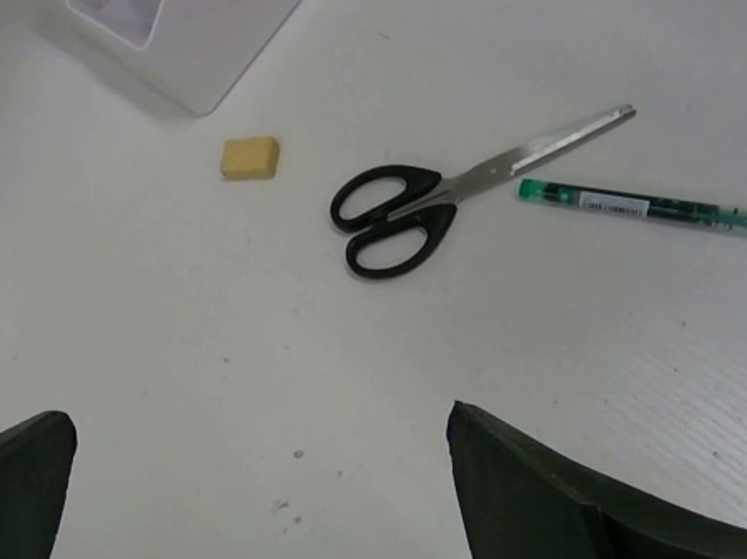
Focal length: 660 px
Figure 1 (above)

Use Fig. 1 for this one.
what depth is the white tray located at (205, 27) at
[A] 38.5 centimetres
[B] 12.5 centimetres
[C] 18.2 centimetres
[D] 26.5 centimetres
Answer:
[A]
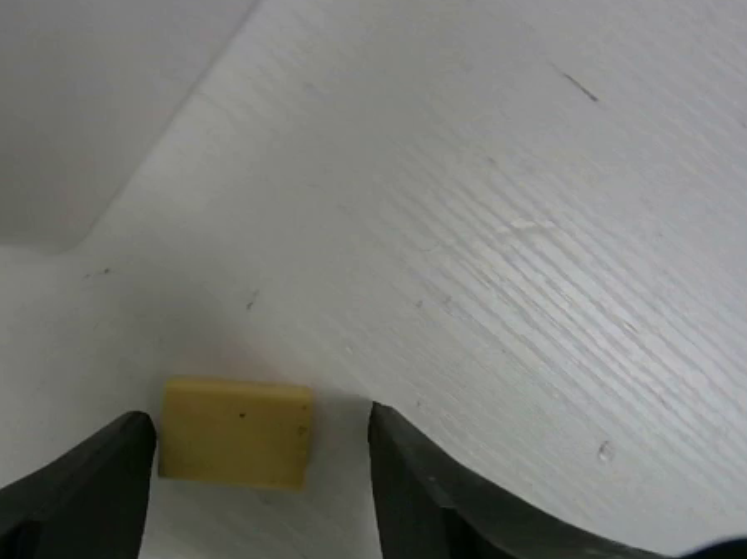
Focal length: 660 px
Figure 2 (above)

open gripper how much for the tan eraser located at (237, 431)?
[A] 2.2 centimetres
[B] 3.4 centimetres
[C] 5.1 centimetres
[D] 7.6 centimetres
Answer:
[A]
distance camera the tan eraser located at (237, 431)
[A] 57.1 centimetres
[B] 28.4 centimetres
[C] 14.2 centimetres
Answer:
[C]
